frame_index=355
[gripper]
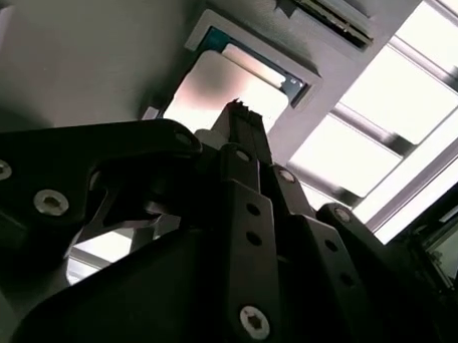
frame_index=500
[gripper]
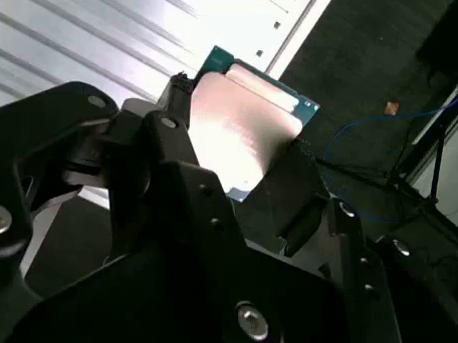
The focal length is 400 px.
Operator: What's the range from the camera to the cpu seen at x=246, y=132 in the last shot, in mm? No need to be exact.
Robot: ~152 mm
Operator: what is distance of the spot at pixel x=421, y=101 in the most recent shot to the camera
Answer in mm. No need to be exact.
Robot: ~1126 mm
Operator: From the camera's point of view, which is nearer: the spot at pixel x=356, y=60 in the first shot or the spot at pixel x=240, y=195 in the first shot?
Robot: the spot at pixel x=240, y=195 in the first shot
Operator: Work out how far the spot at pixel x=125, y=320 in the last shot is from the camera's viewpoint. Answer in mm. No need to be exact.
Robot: ~63 mm
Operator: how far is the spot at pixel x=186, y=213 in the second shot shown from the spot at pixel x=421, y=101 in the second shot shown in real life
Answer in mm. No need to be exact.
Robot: ~1196 mm
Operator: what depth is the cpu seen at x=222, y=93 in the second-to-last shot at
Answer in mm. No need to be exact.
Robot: ~164 mm
